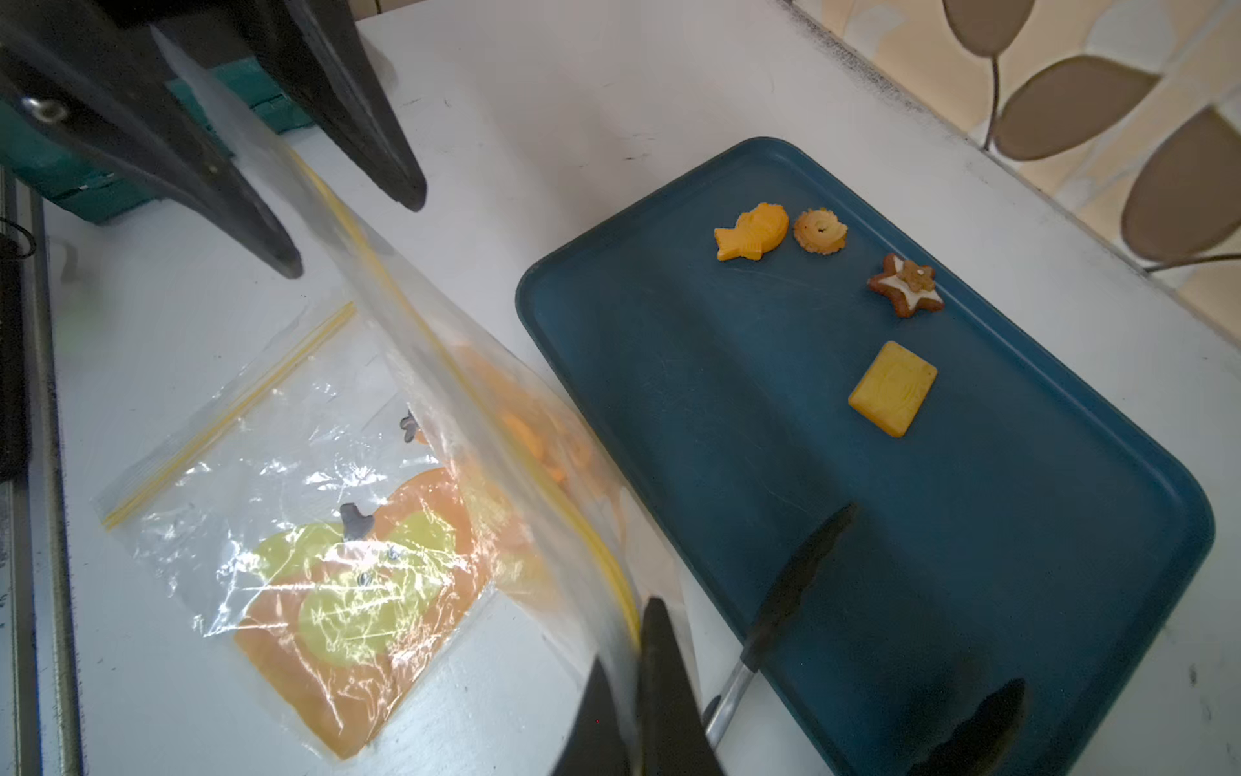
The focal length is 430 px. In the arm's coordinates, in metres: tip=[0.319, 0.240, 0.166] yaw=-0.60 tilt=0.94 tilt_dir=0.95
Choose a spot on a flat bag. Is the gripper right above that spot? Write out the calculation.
Flat bag: pixel (321, 590)
Going straight down, the gripper lands at: (621, 624)
Gap right in the picture ≈ -0.165 m
Gap up in the picture ≈ 0.013 m
Picture right, in the arm's axes = (cos(yaw), sin(yaw)) = (cos(-0.60), sin(-0.60)) = (0.825, -0.565)
Picture up, in the arm's axes = (-sin(yaw), cos(yaw)) = (0.565, 0.825)
Move = gap right × picture right + gap up × picture up = -0.165 × (0.825, -0.565) + 0.013 × (0.565, 0.825) = (-0.129, 0.104) m
Goal = tip + move = (0.319, 0.240) + (-0.129, 0.104) = (0.190, 0.344) m
Distance to move = √((-0.129)² + 0.104²) = 0.166 m
Lined up (within 0.02 m)? 0.166 ≥ 0.02, so no
